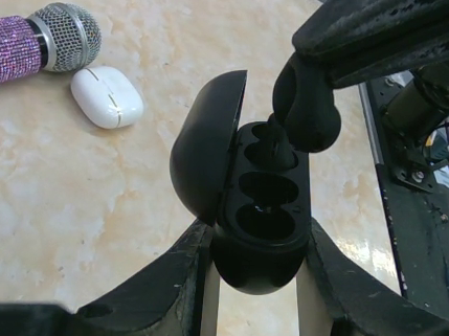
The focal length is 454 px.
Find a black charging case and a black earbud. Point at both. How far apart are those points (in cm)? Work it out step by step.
Black charging case: at (263, 217), depth ≈ 11.5 cm
Black earbud: at (306, 107), depth ≈ 9.7 cm
Offset across the image ≈ 2.7 cm
Depth offset = 11.5 − 9.7 = 1.8 cm
Straight-line distance = √(offset across the image² + depth offset²) = √(2.7² + 1.8²) = 3.2 cm
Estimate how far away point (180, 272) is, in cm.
9.8
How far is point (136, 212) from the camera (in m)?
0.314
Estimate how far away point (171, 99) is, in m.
0.401
